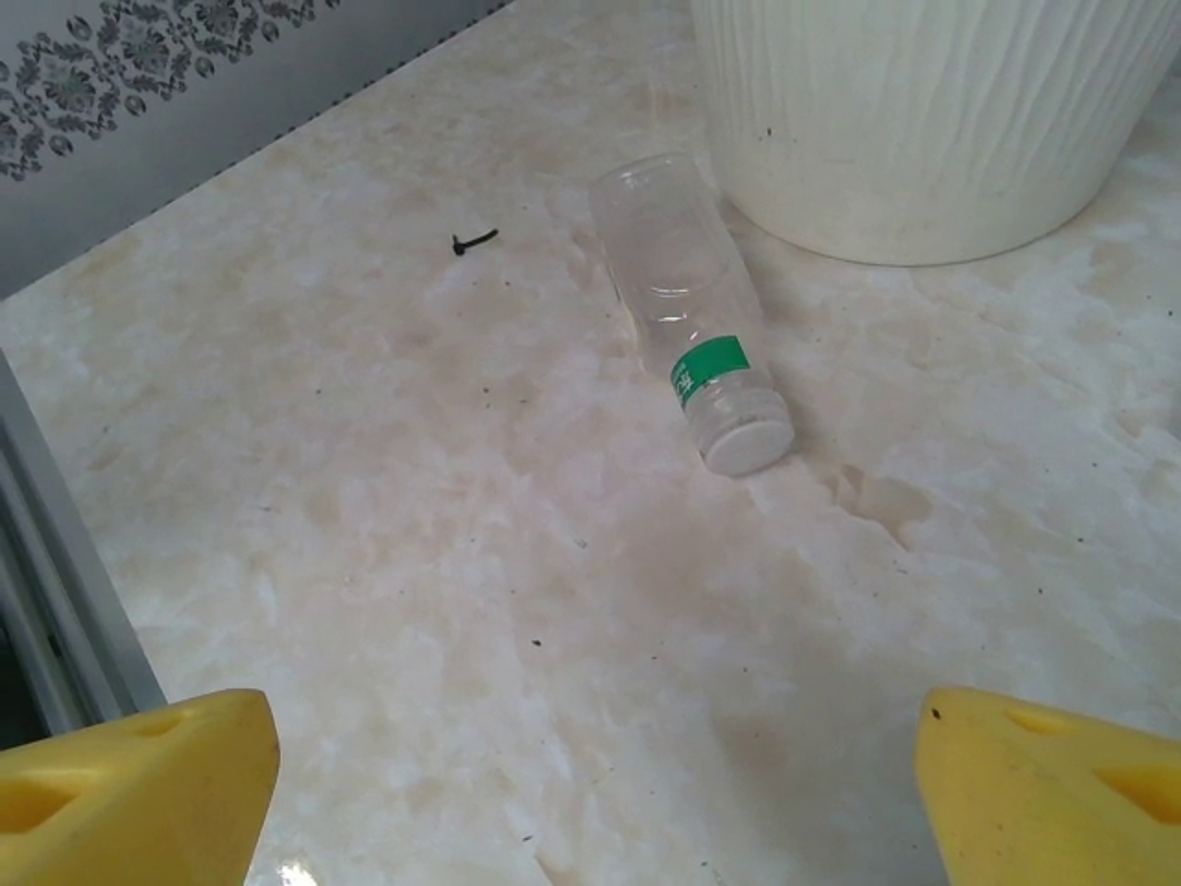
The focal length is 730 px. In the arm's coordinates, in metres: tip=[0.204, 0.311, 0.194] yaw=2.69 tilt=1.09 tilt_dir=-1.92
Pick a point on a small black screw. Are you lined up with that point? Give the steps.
Small black screw: at (464, 246)
Spot straight below the gripper: (696, 876)
Error right in the image ≈ -0.109 m
Error up in the image ≈ 0.333 m
Image right, in the arm's axes = (cos(yaw), sin(yaw)) = (cos(2.69), sin(2.69)) = (-0.900, 0.436)
Image up, in the arm's axes = (-sin(yaw), cos(yaw)) = (-0.436, -0.900)
Move = error right × image right + error up × image up = -0.109 × (-0.900, 0.436) + 0.333 × (-0.436, -0.900) = (-0.047, -0.347) m
New position = tip + move = (0.204, 0.311) + (-0.047, -0.347) = (0.157, -0.036) m
Length of the move = √((-0.047)² + (-0.347)²) = 0.350 m
Lined up (within 0.02 m)? 0.350 ≥ 0.02, so no
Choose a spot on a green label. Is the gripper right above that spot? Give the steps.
Green label: at (709, 368)
Spot straight below the gripper: (696, 876)
Error right in the image ≈ 0.025 m
Error up in the image ≈ 0.179 m
Image right, in the arm's axes = (cos(yaw), sin(yaw)) = (cos(2.69), sin(2.69)) = (-0.900, 0.436)
Image up, in the arm's axes = (-sin(yaw), cos(yaw)) = (-0.436, -0.900)
Move = error right × image right + error up × image up = 0.025 × (-0.900, 0.436) + 0.179 × (-0.436, -0.900) = (-0.101, -0.150) m
New position = tip + move = (0.204, 0.311) + (-0.101, -0.150) = (0.103, 0.161) m
Length of the move = √((-0.101)² + (-0.150)²) = 0.181 m
Lined up (within 0.02 m)? 0.181 ≥ 0.02, so no
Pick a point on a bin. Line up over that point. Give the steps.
Bin: at (923, 130)
Spot straight below the gripper: (696, 876)
Error right in the image ≈ 0.126 m
Error up in the image ≈ 0.262 m
Image right, in the arm's axes = (cos(yaw), sin(yaw)) = (cos(2.69), sin(2.69)) = (-0.900, 0.436)
Image up, in the arm's axes = (-sin(yaw), cos(yaw)) = (-0.436, -0.900)
Move = error right × image right + error up × image up = 0.126 × (-0.900, 0.436) + 0.262 × (-0.436, -0.900) = (-0.228, -0.181) m
New position = tip + move = (0.204, 0.311) + (-0.228, -0.181) = (-0.024, 0.130) m
Length of the move = √((-0.228)² + (-0.181)²) = 0.291 m
Already lined up (within 0.02 m)? 0.291 ≥ 0.02, so no
